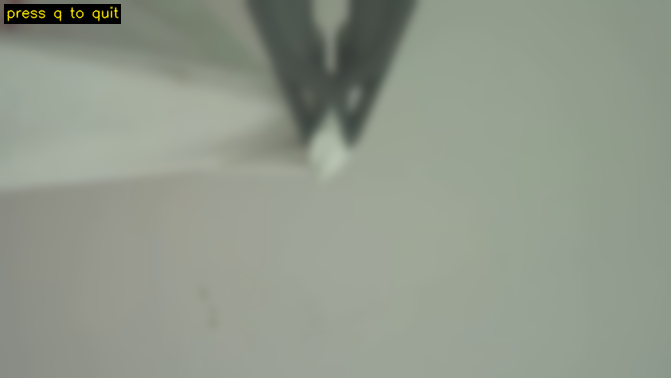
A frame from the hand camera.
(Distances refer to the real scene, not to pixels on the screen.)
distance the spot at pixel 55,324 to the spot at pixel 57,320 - 0.4 cm
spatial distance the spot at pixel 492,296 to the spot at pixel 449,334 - 5.7 cm
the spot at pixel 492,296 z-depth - 39.1 cm
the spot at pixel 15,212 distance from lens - 34.0 cm
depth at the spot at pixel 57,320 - 34.2 cm
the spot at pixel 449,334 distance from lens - 39.2 cm
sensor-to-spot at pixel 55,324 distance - 34.2 cm
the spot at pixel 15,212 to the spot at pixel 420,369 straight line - 42.0 cm
